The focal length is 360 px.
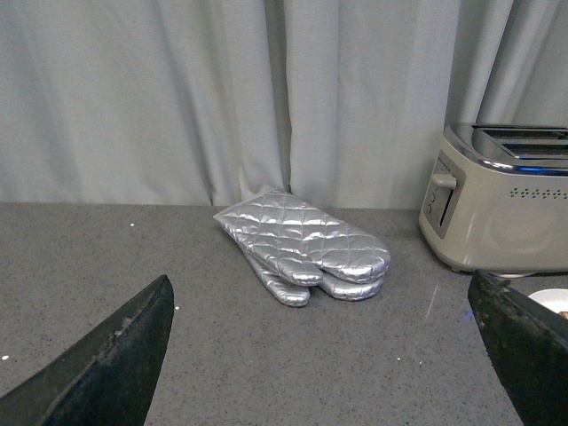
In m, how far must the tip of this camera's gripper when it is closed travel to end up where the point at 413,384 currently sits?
0.349

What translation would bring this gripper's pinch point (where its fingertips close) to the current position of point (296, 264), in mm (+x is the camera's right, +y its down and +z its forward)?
(7, 43, 378)

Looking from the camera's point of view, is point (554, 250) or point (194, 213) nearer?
point (554, 250)

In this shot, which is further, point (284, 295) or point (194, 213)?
point (194, 213)

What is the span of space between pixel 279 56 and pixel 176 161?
0.839ft

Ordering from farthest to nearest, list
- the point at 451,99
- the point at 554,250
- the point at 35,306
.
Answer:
1. the point at 451,99
2. the point at 554,250
3. the point at 35,306

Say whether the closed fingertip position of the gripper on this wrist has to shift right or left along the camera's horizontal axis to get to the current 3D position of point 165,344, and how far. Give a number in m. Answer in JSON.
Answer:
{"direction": "left", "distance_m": 0.041}

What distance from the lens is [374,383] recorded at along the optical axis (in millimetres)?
382

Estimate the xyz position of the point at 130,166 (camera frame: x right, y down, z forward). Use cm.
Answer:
(-28.4, -9.6, 65.1)

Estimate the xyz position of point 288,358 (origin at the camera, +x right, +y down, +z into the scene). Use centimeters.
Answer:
(0.6, 16.1, 40.8)

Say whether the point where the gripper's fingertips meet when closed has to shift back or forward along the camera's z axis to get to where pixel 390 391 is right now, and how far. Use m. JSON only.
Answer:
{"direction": "forward", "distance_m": 0.272}

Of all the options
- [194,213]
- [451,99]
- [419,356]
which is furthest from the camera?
[194,213]

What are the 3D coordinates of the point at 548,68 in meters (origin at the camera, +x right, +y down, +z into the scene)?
(0.442, -0.249, 0.585)

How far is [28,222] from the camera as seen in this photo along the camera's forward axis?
629 millimetres

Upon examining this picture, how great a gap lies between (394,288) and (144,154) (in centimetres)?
48.1

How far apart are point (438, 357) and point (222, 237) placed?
0.370m

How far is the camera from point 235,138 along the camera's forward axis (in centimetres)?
62.2

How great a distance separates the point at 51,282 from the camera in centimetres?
50.0

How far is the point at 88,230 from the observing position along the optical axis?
612mm

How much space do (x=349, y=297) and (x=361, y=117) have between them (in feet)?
1.011

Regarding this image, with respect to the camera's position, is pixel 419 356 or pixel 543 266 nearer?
pixel 419 356

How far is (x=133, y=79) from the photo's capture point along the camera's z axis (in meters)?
0.560

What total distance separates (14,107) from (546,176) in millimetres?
798

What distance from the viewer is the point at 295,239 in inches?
21.83

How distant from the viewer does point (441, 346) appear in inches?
16.72

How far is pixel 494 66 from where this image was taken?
22.30 inches

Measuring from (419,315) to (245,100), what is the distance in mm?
412
